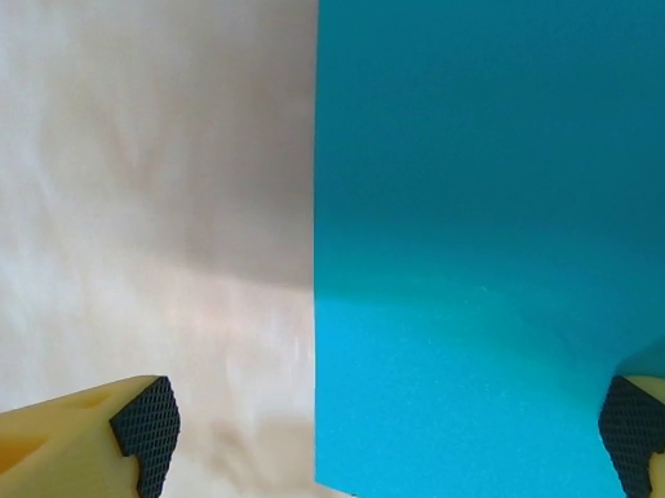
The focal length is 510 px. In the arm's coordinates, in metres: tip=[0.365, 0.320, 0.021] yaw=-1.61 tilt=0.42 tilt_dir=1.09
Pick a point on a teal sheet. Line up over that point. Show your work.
Teal sheet: at (562, 83)
Going straight down, the gripper lands at: (416, 365)
Offset right in the picture ≈ 0.024 m
Offset up in the picture ≈ 0.057 m
Picture right, in the arm's axes = (cos(yaw), sin(yaw)) = (cos(-1.61), sin(-1.61)) = (-0.039, -0.999)
Picture up, in the arm's axes = (-sin(yaw), cos(yaw)) = (0.999, -0.039)
Move = offset right * picture right + offset up * picture up = 0.024 * (-0.039, -0.999) + 0.057 * (0.999, -0.039) = (0.056, -0.026) m
Target = tip + move = (0.365, 0.320) + (0.056, -0.026) = (0.421, 0.294) m
Distance to move = sqrt(0.056^2 + (-0.026)^2) = 0.062 m
Lined up already (within 0.02 m)? 0.062 >= 0.02, so no
